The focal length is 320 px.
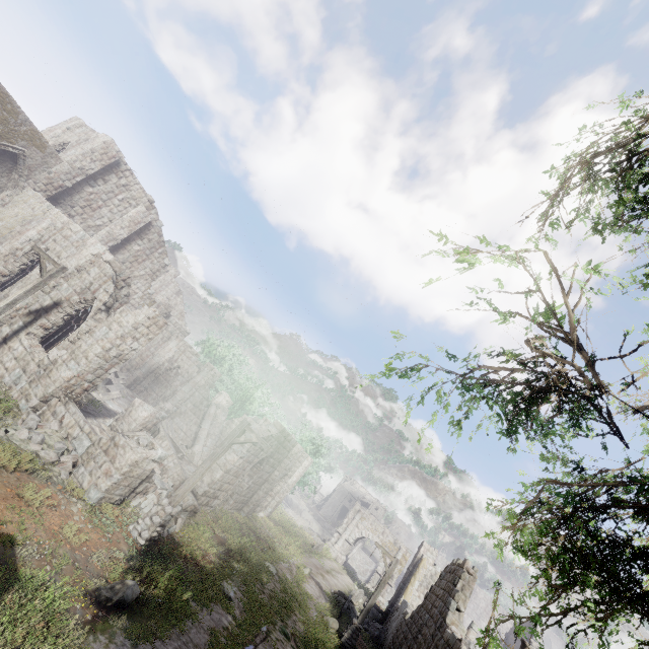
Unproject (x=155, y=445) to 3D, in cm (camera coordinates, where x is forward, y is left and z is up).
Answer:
(1170, 609, -437)

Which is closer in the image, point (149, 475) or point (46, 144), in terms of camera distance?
point (149, 475)

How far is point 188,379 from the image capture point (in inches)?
1097

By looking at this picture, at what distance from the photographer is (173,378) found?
2864 cm

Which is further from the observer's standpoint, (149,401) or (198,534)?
(149,401)

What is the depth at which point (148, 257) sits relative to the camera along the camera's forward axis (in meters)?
29.1

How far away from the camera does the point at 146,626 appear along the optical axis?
290 inches

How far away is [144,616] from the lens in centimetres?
787

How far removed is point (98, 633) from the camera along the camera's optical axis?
657 cm

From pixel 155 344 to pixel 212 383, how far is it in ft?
24.6

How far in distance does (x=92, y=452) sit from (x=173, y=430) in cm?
1334

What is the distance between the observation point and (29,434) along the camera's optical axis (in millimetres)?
10180

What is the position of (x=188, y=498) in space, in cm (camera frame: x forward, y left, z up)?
(1438, 605, -771)

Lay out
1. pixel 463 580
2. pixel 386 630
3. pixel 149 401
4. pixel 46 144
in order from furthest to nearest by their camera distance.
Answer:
pixel 149 401 > pixel 386 630 > pixel 46 144 > pixel 463 580

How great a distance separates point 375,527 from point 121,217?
132ft

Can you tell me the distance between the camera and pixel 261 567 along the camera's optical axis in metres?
16.4

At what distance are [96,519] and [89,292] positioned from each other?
1001 centimetres

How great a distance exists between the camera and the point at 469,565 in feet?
48.5

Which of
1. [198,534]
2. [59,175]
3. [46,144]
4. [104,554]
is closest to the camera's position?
[104,554]

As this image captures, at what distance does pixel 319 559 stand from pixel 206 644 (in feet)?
74.1

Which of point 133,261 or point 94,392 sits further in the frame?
point 133,261

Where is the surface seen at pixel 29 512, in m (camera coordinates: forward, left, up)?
(7.76, 7.04, -4.50)

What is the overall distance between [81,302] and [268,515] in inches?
844
